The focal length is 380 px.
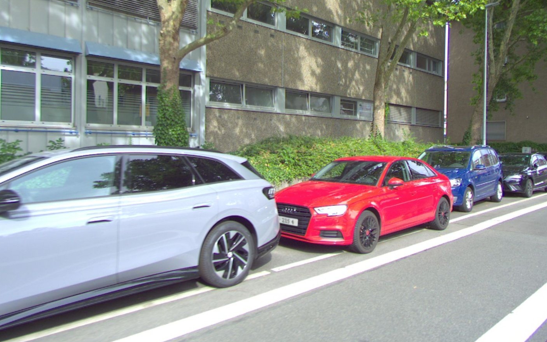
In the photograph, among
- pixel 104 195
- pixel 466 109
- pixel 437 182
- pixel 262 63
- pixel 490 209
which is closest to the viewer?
pixel 104 195

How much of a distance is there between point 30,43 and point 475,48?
110 feet

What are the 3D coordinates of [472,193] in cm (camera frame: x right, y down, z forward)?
(430, 46, 862)

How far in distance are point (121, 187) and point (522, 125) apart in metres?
34.4

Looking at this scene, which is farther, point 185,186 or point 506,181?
point 506,181

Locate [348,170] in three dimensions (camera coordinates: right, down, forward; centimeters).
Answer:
(153, -3, 799)

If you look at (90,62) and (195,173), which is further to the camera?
(90,62)

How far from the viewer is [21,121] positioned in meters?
10.6

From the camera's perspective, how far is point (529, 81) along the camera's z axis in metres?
30.2

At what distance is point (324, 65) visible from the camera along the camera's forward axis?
1998 centimetres

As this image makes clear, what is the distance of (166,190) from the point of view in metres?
3.86

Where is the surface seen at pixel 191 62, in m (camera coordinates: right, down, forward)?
(-3.02, -3.83, 13.71)

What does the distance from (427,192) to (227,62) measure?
430 inches

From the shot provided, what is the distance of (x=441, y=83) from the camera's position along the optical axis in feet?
96.3

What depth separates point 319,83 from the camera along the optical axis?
65.1 feet

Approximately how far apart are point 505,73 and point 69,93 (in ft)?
92.4

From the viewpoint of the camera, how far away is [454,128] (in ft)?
113

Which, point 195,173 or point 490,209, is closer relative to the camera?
point 195,173

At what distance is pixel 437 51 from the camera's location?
1124 inches

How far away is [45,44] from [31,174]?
9.06 m

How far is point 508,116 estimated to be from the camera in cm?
3136

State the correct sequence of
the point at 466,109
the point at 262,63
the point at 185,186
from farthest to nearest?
the point at 466,109 → the point at 262,63 → the point at 185,186

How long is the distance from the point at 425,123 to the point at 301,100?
10.4 metres
